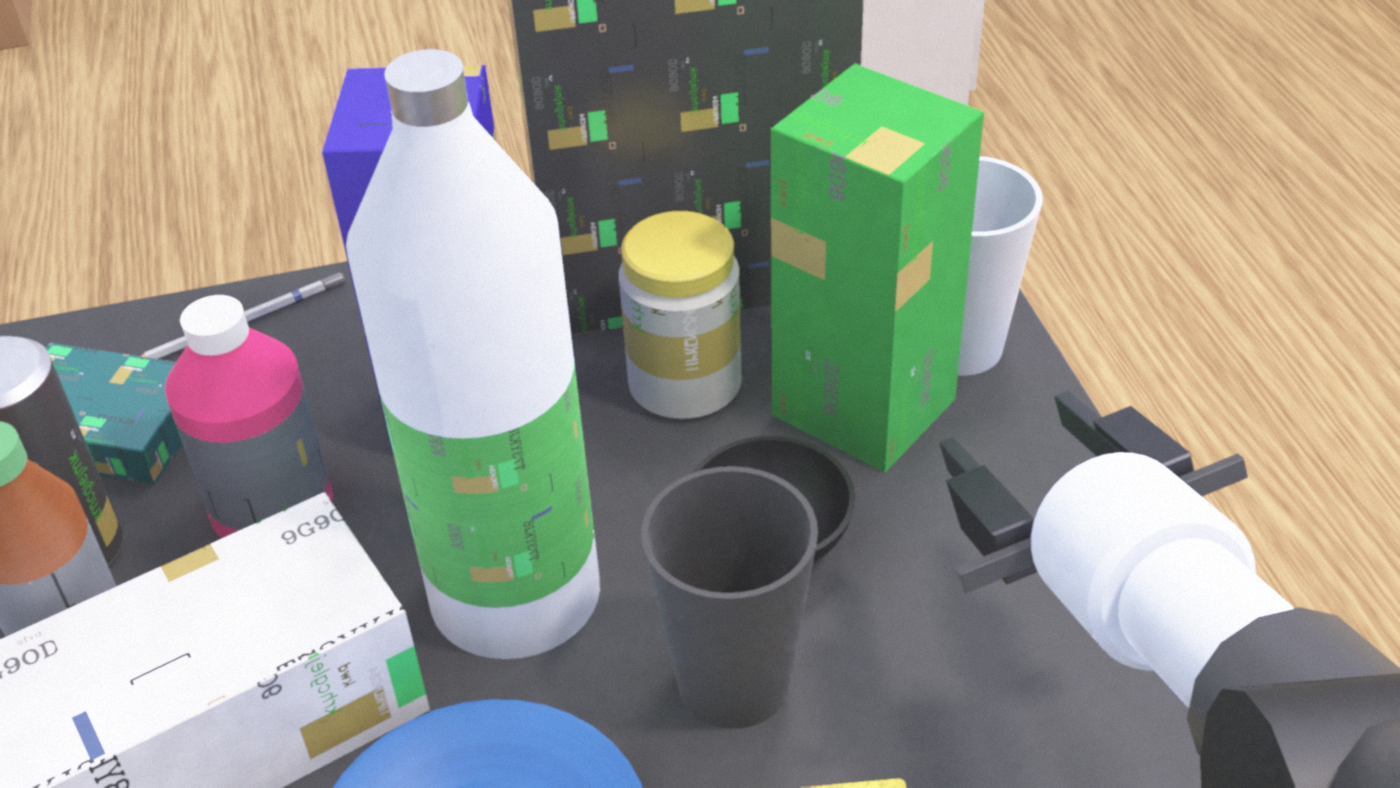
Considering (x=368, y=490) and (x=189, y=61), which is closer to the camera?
(x=368, y=490)

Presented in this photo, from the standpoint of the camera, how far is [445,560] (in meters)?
0.760

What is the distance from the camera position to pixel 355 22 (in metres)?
2.704

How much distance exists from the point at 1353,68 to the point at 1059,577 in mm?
2157

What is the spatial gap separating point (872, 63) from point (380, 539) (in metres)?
1.220

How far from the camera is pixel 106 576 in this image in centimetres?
77.1

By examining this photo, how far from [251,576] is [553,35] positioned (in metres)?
0.315

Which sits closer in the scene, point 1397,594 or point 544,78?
point 544,78

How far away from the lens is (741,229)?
0.948 meters

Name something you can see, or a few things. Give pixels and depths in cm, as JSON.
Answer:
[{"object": "bottle", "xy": [475, 371], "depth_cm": 67.1}, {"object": "jar", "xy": [681, 314], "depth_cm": 86.2}]

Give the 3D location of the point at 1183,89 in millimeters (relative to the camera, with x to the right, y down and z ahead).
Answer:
(740, -466, 2473)

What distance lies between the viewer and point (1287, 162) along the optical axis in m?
2.327

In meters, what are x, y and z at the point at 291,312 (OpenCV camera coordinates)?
(-0.254, -0.051, 1.004)

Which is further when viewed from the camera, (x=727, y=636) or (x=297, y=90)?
(x=297, y=90)

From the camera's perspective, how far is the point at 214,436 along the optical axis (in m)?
0.803

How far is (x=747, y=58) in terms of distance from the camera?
0.870 m

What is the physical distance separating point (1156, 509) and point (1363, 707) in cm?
15.0

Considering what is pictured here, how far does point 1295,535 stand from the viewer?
1814 mm
